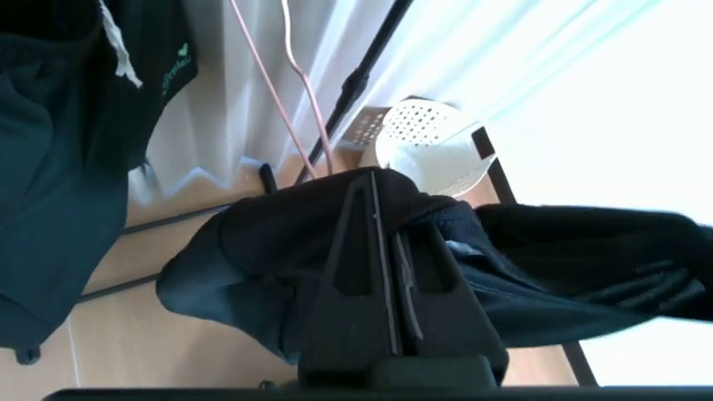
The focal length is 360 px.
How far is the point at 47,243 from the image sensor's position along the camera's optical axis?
458 mm

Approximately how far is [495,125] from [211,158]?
4.061 ft

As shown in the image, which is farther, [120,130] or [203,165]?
[203,165]

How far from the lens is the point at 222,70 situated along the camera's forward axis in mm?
721

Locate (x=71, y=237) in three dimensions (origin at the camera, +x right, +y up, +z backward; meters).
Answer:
(-0.385, -0.050, -0.498)

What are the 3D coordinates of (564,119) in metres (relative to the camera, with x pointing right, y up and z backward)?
(0.798, 0.308, -1.366)

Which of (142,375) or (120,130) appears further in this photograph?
(142,375)

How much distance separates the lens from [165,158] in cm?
102.0

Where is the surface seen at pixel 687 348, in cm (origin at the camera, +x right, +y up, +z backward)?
(106.0, -46.4, -114.6)

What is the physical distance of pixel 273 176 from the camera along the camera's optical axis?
1408 mm

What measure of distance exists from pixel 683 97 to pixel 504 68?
0.501m

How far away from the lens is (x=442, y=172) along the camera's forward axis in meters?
1.519

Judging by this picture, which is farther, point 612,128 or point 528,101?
point 528,101

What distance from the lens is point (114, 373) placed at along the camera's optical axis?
41.33 inches

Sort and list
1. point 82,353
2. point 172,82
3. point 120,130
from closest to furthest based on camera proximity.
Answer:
1. point 120,130
2. point 172,82
3. point 82,353

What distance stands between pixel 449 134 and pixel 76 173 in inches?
50.03

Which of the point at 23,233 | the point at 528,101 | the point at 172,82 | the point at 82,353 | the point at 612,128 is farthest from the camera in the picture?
the point at 528,101

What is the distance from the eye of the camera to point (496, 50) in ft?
3.621

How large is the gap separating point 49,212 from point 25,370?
2.906ft

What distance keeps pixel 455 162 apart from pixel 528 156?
0.343 m

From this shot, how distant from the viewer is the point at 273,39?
2.549 ft

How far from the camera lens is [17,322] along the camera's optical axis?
0.475 meters

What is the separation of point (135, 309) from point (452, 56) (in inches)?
48.52
